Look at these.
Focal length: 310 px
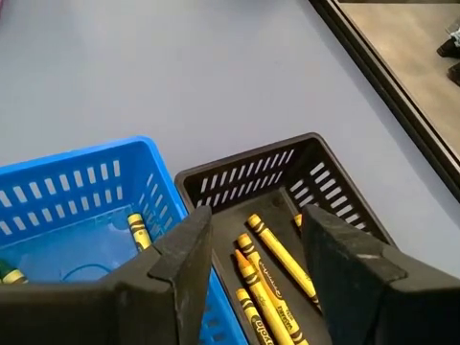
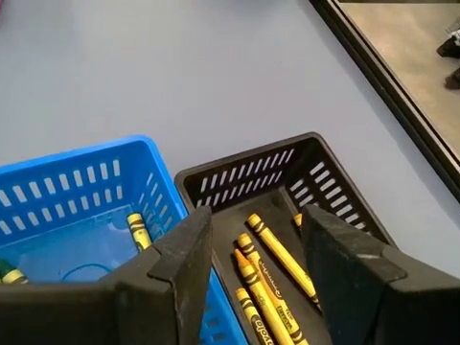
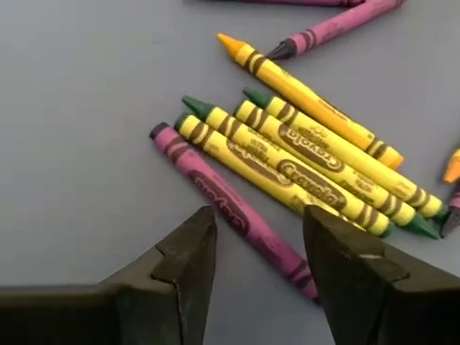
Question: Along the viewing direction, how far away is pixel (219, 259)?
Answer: Around 10.6 centimeters

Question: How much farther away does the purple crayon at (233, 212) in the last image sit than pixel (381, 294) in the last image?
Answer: Around 4.7 centimeters

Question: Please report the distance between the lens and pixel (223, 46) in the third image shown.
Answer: Around 13.5 centimeters

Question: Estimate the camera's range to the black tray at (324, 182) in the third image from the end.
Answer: Around 21.8 centimeters

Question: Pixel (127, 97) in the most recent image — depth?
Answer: Around 11.9 centimeters

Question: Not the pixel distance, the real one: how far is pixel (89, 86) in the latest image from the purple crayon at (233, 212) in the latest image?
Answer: Around 7.3 centimeters

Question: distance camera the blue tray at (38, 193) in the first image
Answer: Around 16.3 centimeters

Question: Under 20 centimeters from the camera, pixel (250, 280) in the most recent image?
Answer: Yes

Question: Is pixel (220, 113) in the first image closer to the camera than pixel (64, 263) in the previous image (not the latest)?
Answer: No

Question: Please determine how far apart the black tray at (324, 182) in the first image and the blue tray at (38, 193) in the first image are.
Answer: Around 17.6 centimeters

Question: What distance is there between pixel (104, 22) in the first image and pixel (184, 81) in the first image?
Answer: Around 9.5 centimeters

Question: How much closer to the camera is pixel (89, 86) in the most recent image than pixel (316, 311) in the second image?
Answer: 9.0 centimeters

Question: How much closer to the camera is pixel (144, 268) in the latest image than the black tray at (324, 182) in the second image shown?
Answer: 15.4 centimeters

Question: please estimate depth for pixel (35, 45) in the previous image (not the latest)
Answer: Around 25.0 centimeters

